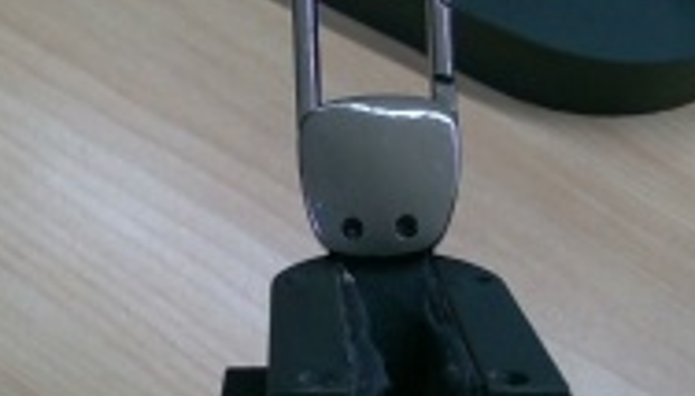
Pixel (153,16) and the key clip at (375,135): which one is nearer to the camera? Looking at pixel (153,16) and the key clip at (375,135), the camera sits closer to the key clip at (375,135).
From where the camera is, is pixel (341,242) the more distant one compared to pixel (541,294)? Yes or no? No
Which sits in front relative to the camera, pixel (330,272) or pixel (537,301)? Between pixel (330,272) and pixel (537,301), the one closer to the camera is pixel (330,272).
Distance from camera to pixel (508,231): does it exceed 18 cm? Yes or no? Yes
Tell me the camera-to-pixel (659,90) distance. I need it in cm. Along the camera's viewing axis, pixel (659,90) is 27.6 cm out.
